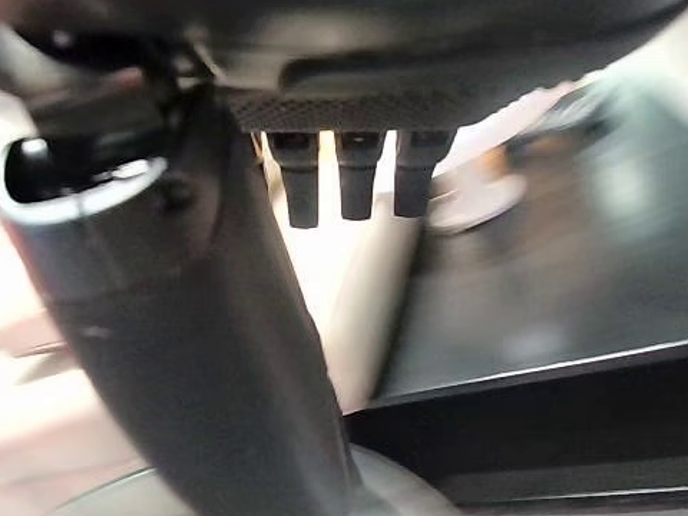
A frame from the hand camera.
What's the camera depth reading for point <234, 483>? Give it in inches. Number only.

3.0

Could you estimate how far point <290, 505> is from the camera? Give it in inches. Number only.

3.4

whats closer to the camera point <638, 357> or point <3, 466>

point <638, 357>

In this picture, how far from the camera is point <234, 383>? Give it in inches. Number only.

2.6

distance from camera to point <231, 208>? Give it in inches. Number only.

2.2

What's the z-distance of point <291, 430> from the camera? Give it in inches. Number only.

3.0

